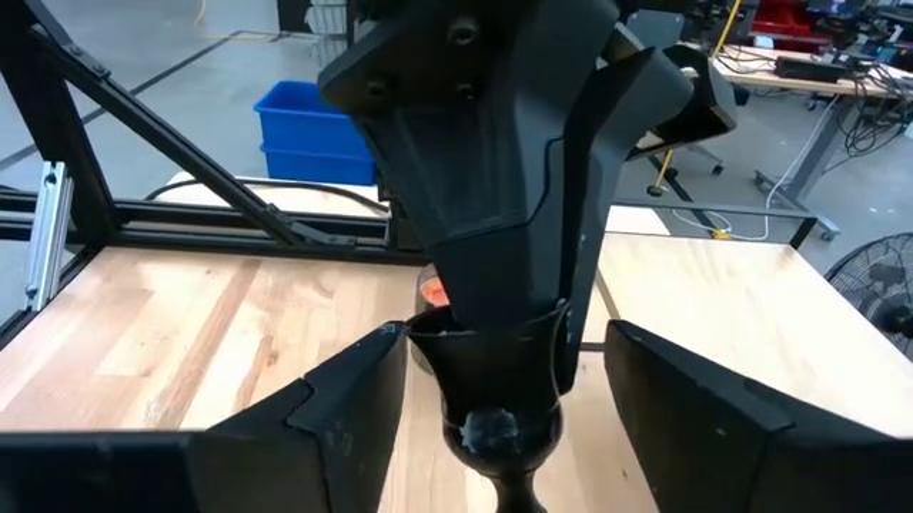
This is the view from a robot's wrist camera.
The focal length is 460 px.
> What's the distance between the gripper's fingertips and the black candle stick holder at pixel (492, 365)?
Looks like 1.0 in.
